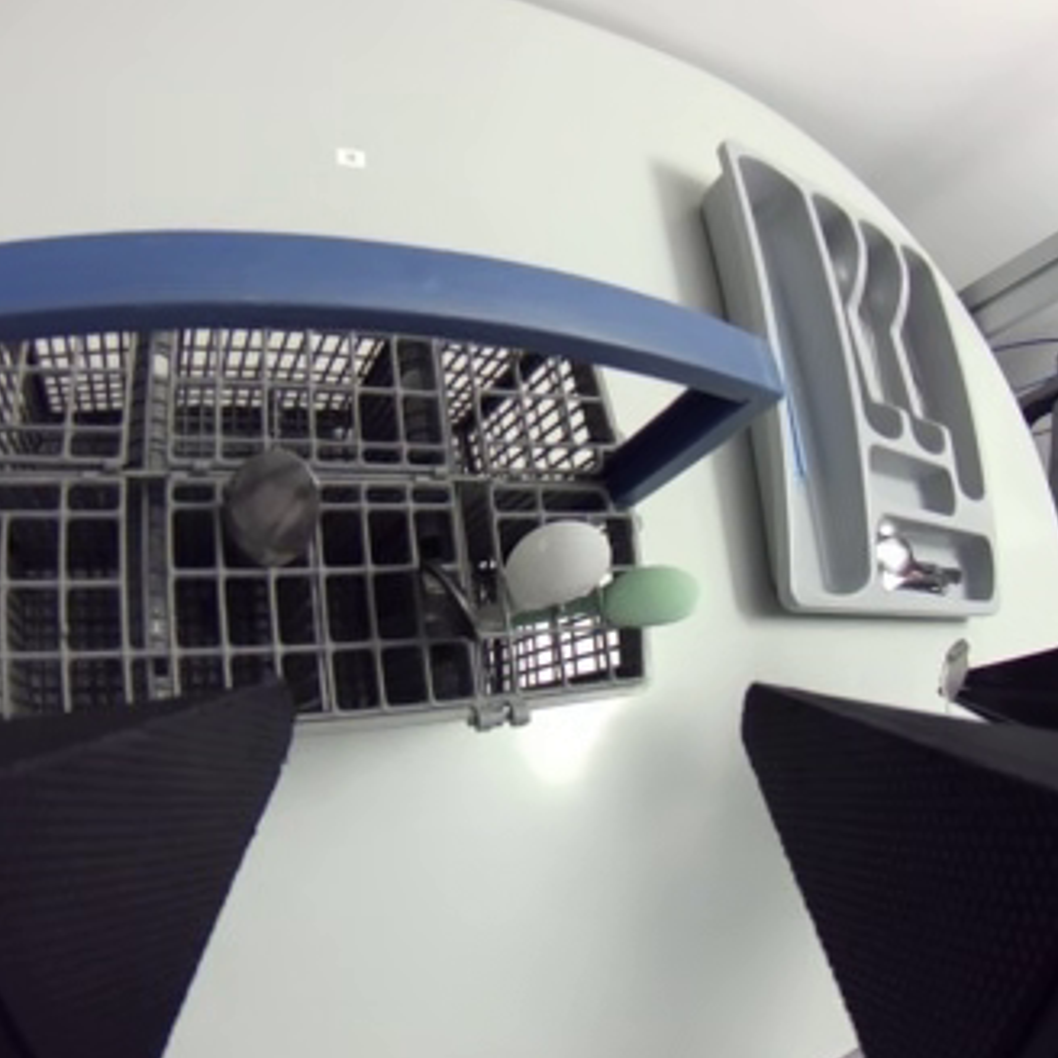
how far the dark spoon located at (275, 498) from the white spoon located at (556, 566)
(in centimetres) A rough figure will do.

8 cm.

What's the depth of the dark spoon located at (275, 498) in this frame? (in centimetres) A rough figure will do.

19 cm.

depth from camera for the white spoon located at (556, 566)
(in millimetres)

209 mm.

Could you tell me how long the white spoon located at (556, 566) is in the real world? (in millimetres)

34 mm.

